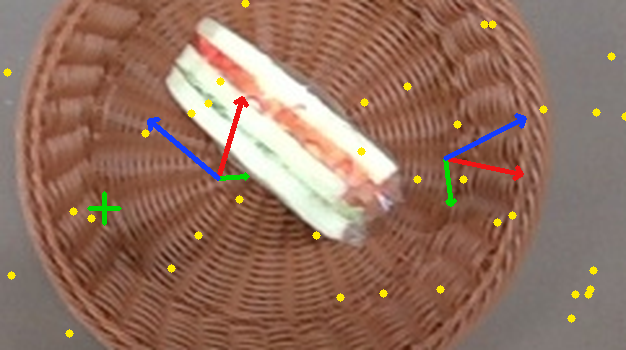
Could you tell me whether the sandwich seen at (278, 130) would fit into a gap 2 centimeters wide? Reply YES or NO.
NO.

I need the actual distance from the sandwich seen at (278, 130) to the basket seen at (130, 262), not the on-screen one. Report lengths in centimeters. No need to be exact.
Around 15 centimeters.

